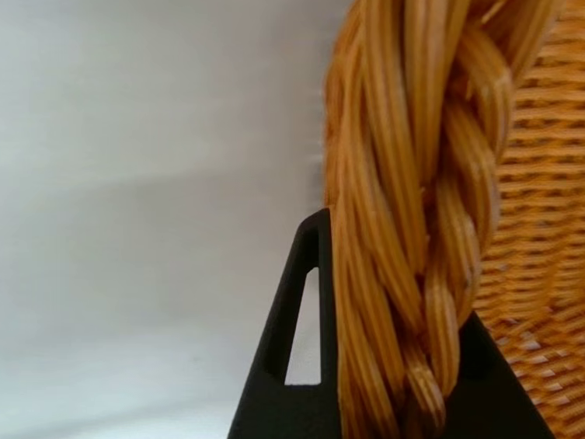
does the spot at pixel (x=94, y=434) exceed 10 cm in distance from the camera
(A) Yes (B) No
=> (A) Yes
